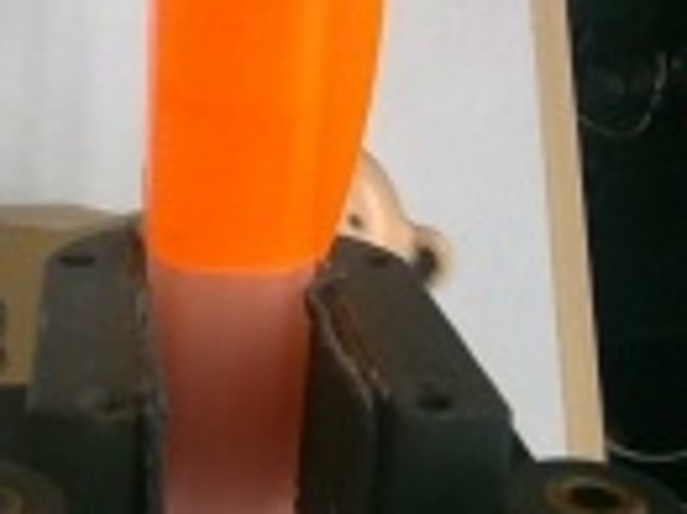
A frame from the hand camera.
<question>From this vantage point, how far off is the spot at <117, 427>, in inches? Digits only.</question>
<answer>2.9</answer>
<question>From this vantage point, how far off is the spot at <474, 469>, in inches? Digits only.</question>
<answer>2.9</answer>
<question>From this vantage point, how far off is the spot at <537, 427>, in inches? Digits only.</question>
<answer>17.6</answer>
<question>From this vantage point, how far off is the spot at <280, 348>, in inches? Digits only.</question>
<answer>3.4</answer>
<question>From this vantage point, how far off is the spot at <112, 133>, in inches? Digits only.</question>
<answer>10.7</answer>
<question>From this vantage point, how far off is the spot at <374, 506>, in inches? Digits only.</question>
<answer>3.0</answer>
